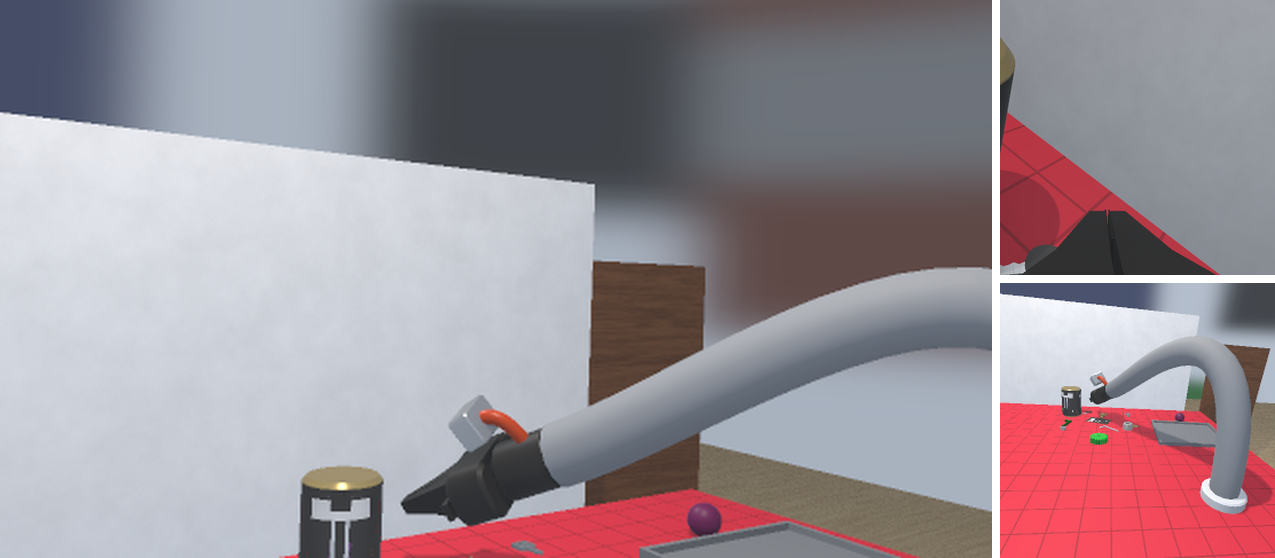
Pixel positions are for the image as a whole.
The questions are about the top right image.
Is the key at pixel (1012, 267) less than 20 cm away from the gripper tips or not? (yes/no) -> yes
